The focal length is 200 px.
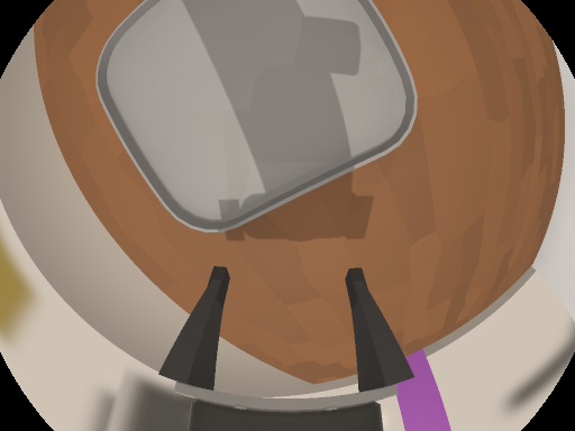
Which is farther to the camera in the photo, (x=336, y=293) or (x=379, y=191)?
(x=336, y=293)

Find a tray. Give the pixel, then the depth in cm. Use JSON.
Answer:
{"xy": [252, 100], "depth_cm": 10.1}

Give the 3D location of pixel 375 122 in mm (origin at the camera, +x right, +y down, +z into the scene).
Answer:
(56, -59, 108)

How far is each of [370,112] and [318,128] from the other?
0.116 ft

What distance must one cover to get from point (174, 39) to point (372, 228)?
0.200 metres

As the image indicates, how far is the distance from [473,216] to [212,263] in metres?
0.271

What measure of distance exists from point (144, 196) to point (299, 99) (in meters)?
0.137

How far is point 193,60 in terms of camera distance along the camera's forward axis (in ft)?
0.278

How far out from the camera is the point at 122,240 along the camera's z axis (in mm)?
152

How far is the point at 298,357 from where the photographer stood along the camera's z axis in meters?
0.275

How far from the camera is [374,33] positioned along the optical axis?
0.077 m

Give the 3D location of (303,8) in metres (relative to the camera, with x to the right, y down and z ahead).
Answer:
(0.010, -0.123, 0.071)

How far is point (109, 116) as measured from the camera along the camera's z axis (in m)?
0.086

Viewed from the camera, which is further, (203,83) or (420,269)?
(420,269)

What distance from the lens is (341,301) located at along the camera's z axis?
195 millimetres

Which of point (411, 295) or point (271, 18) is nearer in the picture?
point (271, 18)

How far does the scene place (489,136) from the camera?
0.346 ft

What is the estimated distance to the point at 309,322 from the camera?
214 millimetres
